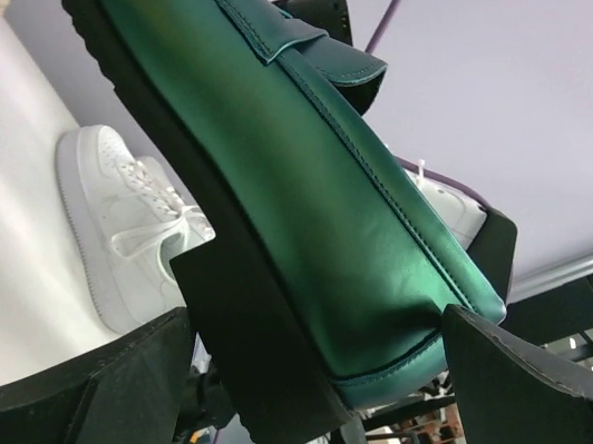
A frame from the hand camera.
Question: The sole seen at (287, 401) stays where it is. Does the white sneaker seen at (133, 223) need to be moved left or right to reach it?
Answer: right

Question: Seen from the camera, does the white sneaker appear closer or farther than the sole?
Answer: farther

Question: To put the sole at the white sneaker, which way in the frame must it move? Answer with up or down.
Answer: up

